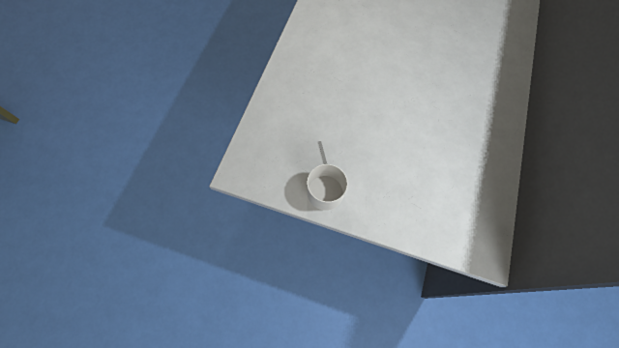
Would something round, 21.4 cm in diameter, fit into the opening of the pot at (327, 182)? Nope
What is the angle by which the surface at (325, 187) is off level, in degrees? 0°
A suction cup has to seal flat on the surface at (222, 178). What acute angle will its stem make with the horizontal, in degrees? 90°
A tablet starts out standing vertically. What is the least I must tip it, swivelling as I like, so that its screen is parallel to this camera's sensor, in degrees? 69°
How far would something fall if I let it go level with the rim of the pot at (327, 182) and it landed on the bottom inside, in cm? 8.1 cm
